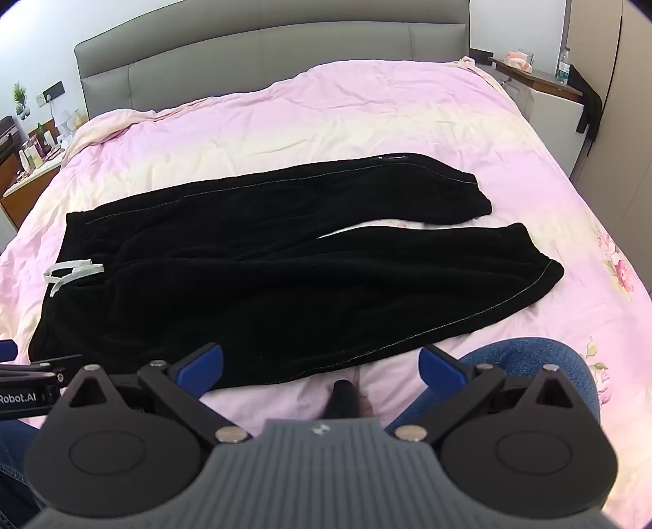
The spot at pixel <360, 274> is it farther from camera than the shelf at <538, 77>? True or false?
False

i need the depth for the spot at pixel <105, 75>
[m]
Roughly 0.898 meters

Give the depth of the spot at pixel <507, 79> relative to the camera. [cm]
Roughly 108.2 centimeters

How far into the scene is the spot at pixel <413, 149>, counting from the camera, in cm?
Roughly 63.5 centimeters

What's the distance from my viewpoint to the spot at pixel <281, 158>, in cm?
Roughly 65.3 centimeters

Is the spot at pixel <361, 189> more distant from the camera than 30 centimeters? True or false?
True

